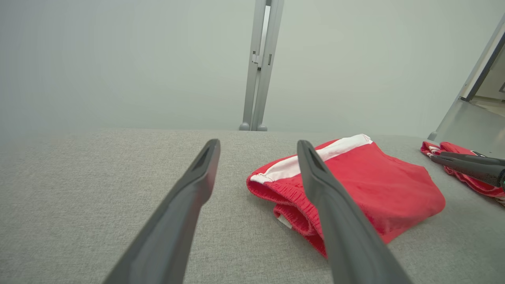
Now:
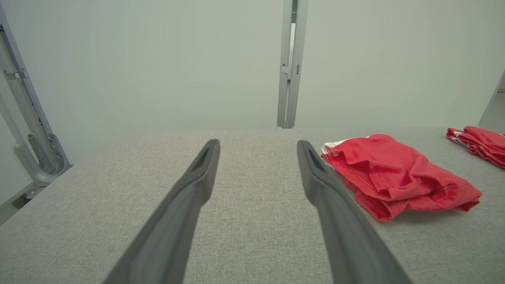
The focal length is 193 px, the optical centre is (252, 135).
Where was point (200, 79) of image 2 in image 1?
[150, 60]
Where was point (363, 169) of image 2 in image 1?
hidden
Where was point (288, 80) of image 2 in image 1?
[259, 69]
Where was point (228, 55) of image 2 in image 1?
[187, 33]
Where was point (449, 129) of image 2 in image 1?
[424, 143]
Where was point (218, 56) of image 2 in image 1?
[174, 32]
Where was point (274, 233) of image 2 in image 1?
out of view
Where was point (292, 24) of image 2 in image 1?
[267, 7]
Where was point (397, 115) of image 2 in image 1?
[366, 118]
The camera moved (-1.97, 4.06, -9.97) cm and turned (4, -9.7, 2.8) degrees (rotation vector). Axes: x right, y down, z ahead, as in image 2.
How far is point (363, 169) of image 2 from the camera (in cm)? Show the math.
In image 1: hidden, so can't triangulate
Depth by eye ≈ 28.0 cm
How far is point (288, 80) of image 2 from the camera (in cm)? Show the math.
In image 1: (259, 69)
Lens distortion: small
Corrected for the turn = (259, 69) rotated by (-4, 9.7, -2.8) degrees = (289, 82)
Parallax in y = 82 − 80 = 2 px, too small to triangulate
Depth by eye ≈ 76.5 cm
